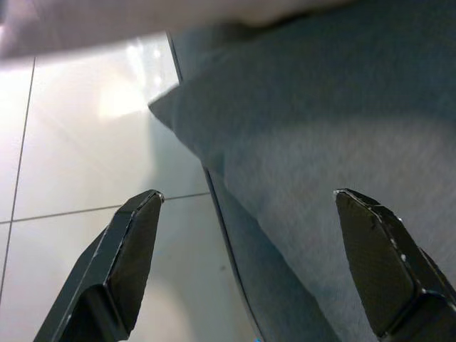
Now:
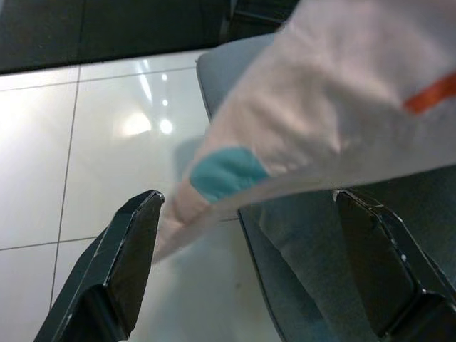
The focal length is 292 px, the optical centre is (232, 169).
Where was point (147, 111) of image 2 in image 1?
[138, 89]
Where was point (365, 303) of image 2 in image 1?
on the gripper
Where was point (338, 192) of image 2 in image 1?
on the gripper
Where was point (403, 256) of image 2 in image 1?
on the gripper
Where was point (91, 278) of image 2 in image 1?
on the gripper
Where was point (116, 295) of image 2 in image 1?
on the gripper
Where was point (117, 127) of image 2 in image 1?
[105, 105]
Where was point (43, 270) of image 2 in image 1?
out of view
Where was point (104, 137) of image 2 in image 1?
[88, 118]
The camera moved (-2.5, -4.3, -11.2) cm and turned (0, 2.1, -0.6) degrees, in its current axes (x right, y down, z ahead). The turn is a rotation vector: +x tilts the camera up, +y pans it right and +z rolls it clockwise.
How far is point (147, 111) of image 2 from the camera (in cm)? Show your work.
In image 1: (138, 89)
Lens distortion: small
With the camera's turn undone = (138, 89) rotated by (0, -2.1, 0.6) degrees = (127, 87)
Disparity in y = 87 - 111 = -24 px
Pixels from centre = 87 - 169 = -82 px
Depth = (focal length * move down - pixels from centre * move ahead) / disparity = (292 * (-4.3) - (-82) * (-11.2)) / (-24) = (-1255.6 - 918.4) / (-24) = -2174 / (-24) = 90.6 cm
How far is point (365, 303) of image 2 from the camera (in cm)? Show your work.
In image 1: it moves with the camera, so can't triangulate
Depth by eye ≈ 8.7 cm
